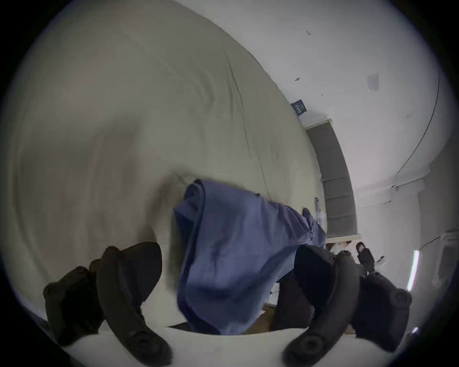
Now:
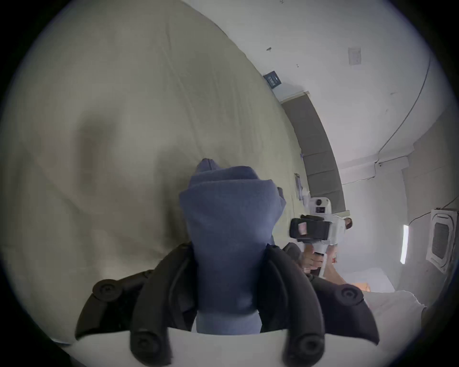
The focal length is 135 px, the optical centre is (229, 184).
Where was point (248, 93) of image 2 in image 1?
[283, 128]
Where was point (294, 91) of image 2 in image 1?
[318, 118]
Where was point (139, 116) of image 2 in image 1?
[237, 157]
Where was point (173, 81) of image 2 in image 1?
[247, 128]
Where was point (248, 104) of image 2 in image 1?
[284, 139]
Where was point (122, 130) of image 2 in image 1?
[231, 165]
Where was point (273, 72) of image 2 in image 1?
[300, 101]
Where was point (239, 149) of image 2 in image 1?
[280, 178]
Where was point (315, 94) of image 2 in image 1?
[337, 121]
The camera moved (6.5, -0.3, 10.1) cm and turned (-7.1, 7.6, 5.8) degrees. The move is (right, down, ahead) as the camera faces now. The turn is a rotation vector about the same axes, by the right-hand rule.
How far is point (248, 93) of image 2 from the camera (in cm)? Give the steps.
In image 1: (283, 128)
Lens distortion: too large to triangulate
Depth by eye ≈ 38.4 cm
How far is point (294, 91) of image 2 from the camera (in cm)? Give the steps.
In image 1: (318, 118)
Lens distortion: too large to triangulate
Depth by eye ≈ 107.4 cm
